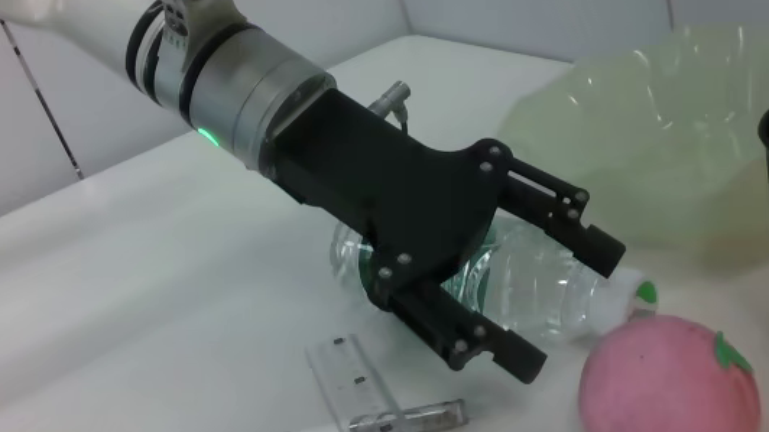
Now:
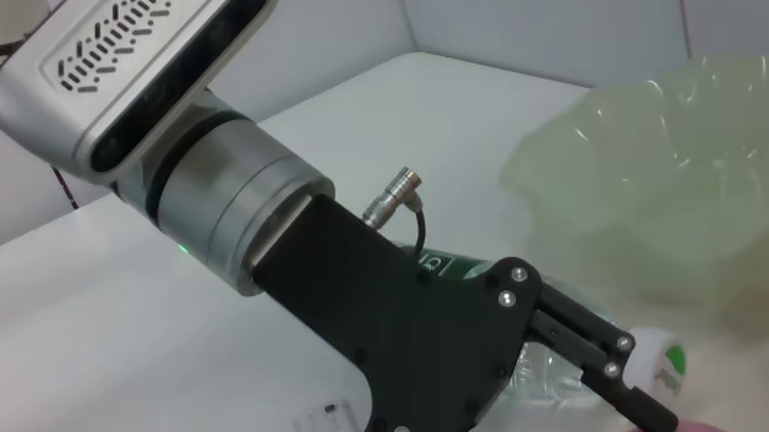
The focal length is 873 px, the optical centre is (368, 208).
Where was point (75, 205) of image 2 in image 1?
[81, 176]
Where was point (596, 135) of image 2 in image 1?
[585, 99]
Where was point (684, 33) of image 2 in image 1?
[668, 9]
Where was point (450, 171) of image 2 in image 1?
[446, 139]
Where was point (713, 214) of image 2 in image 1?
[693, 171]
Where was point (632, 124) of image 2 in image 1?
[619, 91]
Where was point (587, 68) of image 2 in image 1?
[576, 45]
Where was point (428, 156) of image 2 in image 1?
[425, 126]
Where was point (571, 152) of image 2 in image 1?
[563, 114]
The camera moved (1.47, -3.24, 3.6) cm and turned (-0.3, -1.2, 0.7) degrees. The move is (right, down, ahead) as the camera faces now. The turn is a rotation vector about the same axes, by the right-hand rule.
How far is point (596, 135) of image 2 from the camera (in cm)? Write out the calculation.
Match in image 1: (585, 99)
Lens distortion: small
Without the rotation = (585, 99) rotated by (0.3, 1.2, -0.7) degrees = (603, 91)
Parallax in y = 91 - 135 = -44 px
Pixels from centre = 91 - 208 = -117 px
Depth = (focal length × move down - pixels from centre × move ahead) / parallax = (873 × (-3.24) - (-117) × 3.6) / (-44) = (-2828.52 - (-421.2)) / (-44) = -2407.32 / (-44) = 54.7 cm
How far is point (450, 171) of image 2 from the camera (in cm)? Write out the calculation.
Match in image 1: (446, 139)
Lens distortion: small
Without the rotation = (446, 139) rotated by (0.3, 1.2, -0.7) degrees = (464, 133)
Parallax in y = 133 - 171 = -38 px
Pixels from centre = 133 - 208 = -75 px
Depth = (focal length × move down - pixels from centre × move ahead) / parallax = (873 × (-3.24) - (-75) × 3.6) / (-38) = (-2828.52 - (-270)) / (-38) = -2558.52 / (-38) = 67.3 cm
